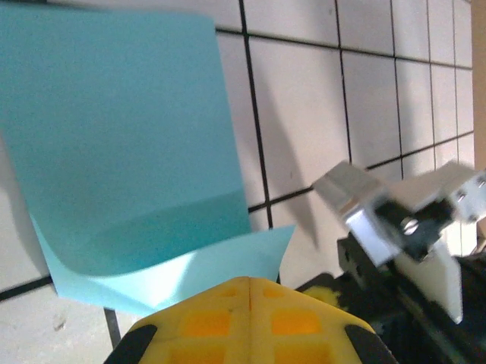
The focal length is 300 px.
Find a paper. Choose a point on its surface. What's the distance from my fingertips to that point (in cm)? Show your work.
Where the fingertips would meet: pixel (246, 293), depth ~ 9.4 cm
Paper: pixel (115, 119), depth ~ 12.6 cm
Forward = object depth - fingertip depth = 12.6 - 9.4 = 3.2 cm
Right of the fingertips ~ -5.4 cm
Down from the fingertips ~ -6.1 cm
Straight-line distance = sqrt(forward**2 + right**2 + down**2) = sqrt(3.2**2 + (-5.4)**2 + (-6.1)**2) = 8.8 cm
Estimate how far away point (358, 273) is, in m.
0.177
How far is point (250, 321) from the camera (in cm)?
6.6
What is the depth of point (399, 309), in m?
0.142
